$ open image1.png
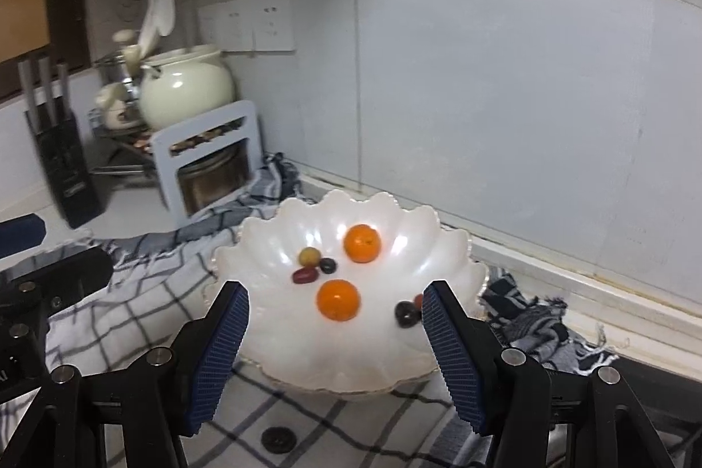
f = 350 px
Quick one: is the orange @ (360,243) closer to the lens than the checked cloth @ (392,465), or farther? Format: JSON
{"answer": "farther"}

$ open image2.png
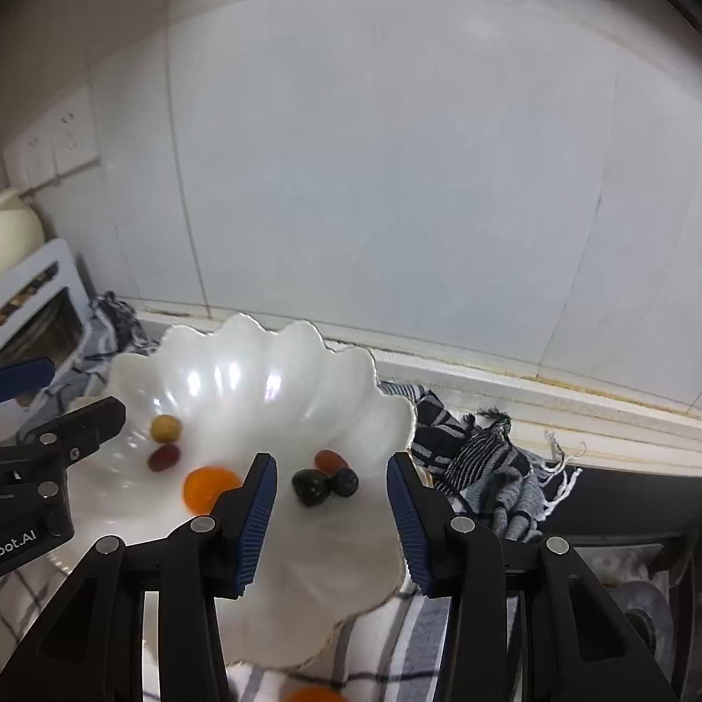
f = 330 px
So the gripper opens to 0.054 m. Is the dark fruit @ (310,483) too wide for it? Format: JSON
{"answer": false}

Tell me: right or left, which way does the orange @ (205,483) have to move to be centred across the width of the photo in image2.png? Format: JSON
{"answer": "right"}

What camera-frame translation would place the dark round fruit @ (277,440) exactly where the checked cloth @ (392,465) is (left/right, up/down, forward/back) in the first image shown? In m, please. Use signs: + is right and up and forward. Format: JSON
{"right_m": 0.091, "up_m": -0.023, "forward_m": -0.009}

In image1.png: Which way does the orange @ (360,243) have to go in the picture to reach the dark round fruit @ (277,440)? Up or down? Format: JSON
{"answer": "down"}

